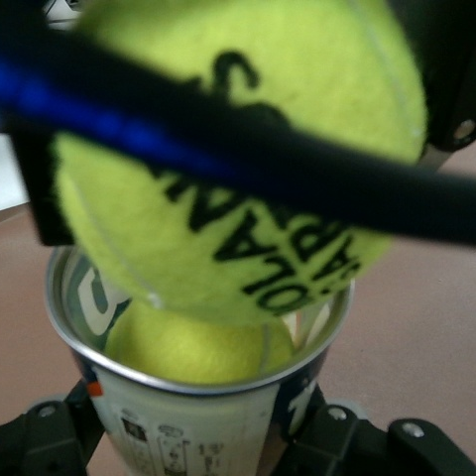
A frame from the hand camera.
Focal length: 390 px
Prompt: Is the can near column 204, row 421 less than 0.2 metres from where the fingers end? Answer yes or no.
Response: Yes

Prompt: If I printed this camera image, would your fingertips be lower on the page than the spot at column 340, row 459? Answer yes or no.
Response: No

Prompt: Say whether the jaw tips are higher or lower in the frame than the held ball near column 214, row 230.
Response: Lower

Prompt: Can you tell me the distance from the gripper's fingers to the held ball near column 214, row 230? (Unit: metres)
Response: 0.118

